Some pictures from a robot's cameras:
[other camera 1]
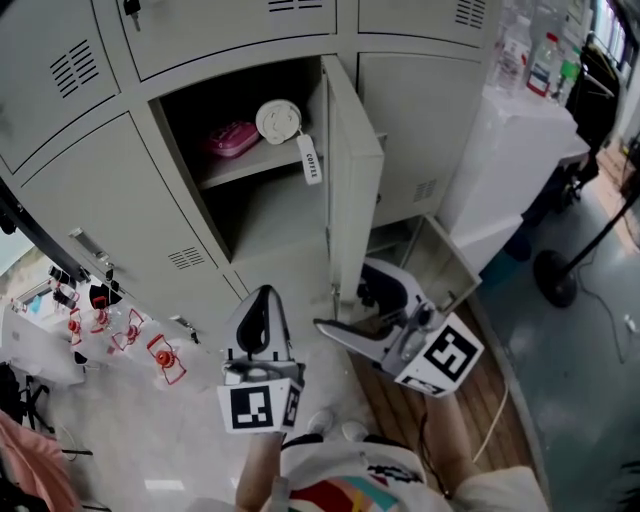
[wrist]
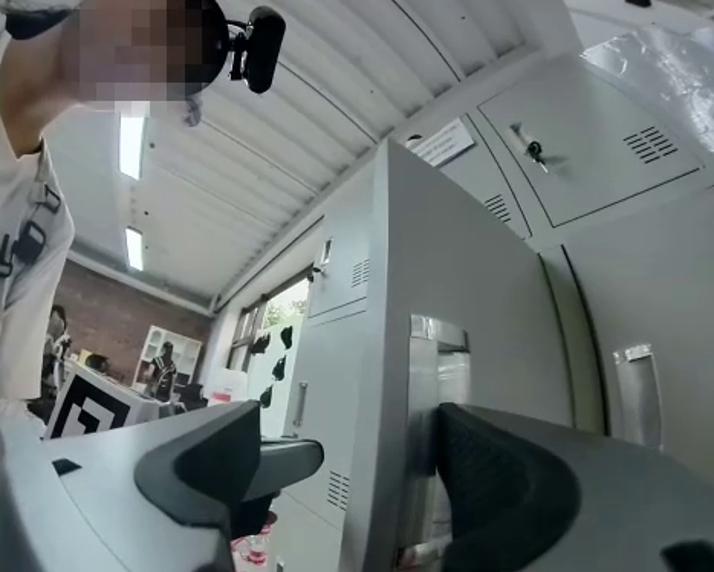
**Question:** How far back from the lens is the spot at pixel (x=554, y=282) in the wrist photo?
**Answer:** 0.23 meters

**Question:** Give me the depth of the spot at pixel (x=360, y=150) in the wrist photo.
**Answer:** 1.67 meters

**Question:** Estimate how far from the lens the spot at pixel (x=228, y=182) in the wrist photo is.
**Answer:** 1.92 meters

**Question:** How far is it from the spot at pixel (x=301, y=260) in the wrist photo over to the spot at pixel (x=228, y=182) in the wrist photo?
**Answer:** 1.11 meters

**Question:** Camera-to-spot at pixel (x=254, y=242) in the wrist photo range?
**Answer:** 2.73 meters

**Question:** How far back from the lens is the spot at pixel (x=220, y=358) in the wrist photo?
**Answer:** 3.31 meters

